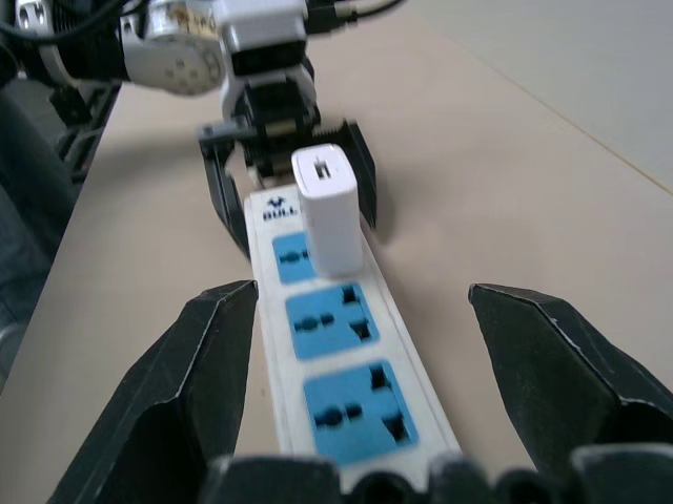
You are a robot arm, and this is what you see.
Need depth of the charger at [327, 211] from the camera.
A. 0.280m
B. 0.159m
B.
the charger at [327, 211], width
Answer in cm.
2.2cm
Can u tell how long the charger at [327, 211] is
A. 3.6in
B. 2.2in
B.
